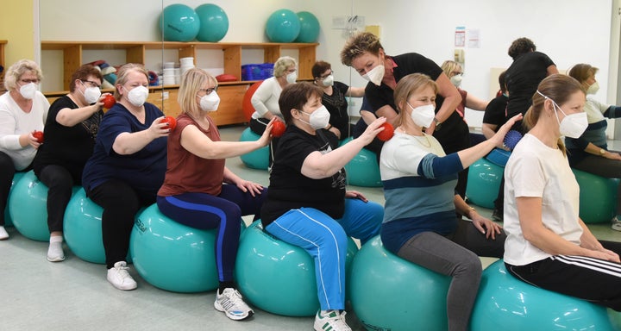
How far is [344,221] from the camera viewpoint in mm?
3250

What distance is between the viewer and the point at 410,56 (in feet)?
11.8

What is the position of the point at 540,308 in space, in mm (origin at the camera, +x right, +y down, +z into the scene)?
(805, 500, 2322)

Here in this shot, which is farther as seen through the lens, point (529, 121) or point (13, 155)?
point (13, 155)

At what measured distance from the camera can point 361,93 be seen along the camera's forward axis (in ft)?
17.0

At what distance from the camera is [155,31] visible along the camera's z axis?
5.91 m

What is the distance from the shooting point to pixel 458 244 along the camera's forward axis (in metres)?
2.77

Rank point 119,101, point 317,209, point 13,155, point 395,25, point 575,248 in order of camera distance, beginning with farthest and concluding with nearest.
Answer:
point 395,25 → point 13,155 → point 119,101 → point 317,209 → point 575,248

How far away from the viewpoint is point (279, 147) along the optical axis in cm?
295

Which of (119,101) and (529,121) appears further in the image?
(119,101)

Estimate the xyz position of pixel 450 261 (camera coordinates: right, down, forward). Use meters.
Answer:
(0.53, 0.36, 2.49)

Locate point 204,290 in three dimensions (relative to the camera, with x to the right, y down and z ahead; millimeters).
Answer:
(-534, 634, 3352)

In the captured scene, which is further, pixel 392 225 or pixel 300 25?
pixel 300 25

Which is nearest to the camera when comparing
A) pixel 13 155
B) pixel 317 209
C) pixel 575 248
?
pixel 575 248

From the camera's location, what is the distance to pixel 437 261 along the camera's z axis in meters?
2.52

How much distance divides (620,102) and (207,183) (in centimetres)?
429

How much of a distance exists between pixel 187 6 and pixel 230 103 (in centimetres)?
113

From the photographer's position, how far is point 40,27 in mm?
5938

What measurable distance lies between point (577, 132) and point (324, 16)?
10.5ft

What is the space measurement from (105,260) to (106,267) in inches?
2.2

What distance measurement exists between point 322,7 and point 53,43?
2470mm

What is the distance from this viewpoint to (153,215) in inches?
131

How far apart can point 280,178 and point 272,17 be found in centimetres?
267
